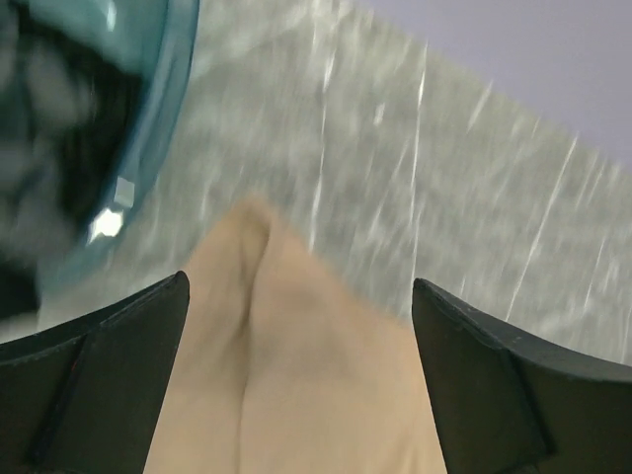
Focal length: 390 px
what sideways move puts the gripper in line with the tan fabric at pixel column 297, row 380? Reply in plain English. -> Maybe 8 mm to the left.
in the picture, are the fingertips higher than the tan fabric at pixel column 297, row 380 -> Yes.
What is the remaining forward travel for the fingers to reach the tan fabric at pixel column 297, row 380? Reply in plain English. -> That'd be 31 mm.
